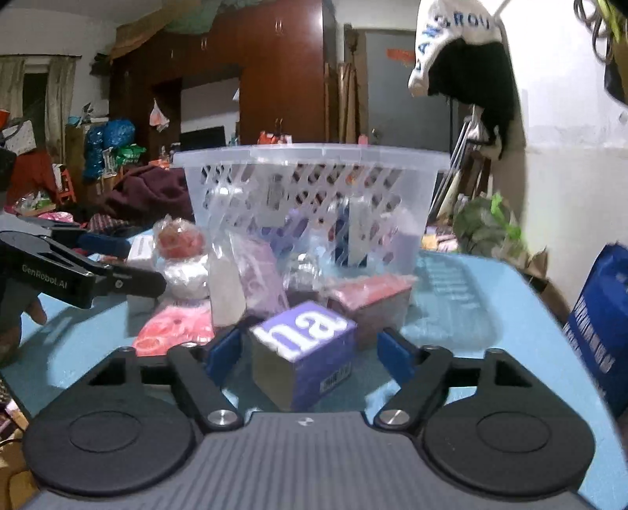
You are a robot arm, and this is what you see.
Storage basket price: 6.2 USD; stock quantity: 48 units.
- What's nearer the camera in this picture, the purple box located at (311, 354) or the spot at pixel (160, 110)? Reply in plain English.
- Going with the purple box located at (311, 354).
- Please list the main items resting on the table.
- A plastic basket, small boxes and wrapped packages.
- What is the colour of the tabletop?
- The tabletop is light blue.
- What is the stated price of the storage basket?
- 6.2 USD
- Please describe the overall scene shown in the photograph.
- The photograph shows a cluttered domestic room viewed from behind a dark gripper. A table in the foreground holds a perforated basket with several small packaged items in front of it. Behind it are a large wooden cabinet, a curtained window and various household belongings.
